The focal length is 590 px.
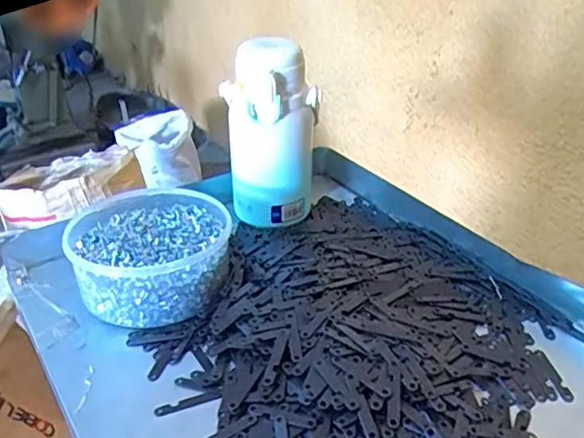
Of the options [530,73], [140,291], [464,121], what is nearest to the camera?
[140,291]

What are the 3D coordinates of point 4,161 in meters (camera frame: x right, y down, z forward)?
(-1.295, -0.259, 2.643)

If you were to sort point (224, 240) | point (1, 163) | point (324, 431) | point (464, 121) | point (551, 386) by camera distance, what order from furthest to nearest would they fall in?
point (1, 163) → point (464, 121) → point (224, 240) → point (551, 386) → point (324, 431)

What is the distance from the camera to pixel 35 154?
8.727 ft

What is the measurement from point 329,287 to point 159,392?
0.562ft

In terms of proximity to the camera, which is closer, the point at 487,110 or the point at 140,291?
the point at 140,291

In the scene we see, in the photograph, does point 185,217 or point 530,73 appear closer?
point 185,217

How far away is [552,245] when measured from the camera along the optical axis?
1.416 meters

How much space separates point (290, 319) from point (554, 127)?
1.061 meters

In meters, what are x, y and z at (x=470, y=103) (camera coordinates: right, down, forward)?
(0.452, -0.293, 1.487)

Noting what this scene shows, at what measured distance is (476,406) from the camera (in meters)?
0.423

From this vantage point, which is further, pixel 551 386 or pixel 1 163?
pixel 1 163

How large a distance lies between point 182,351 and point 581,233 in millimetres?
1145

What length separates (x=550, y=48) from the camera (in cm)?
128.3

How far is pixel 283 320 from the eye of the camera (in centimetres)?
48.9

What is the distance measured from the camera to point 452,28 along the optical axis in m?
1.495

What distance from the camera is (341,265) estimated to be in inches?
22.30

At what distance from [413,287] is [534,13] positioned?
1.002 metres

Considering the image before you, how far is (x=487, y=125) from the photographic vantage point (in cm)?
145.8

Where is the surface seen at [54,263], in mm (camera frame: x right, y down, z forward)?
(-250, 47, 617)

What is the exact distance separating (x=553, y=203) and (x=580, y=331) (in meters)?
0.954

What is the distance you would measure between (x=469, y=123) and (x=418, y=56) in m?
0.275

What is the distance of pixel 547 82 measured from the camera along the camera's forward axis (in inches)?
51.53
